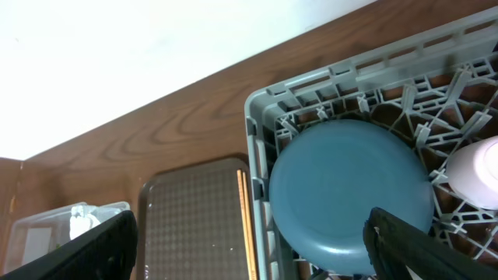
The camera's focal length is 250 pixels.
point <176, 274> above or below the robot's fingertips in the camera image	below
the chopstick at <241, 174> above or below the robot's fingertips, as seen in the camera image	above
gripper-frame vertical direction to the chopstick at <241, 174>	down
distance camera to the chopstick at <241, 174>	48.0 centimeters
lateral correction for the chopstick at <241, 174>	left
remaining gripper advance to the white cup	14.0 centimeters
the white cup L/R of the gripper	right
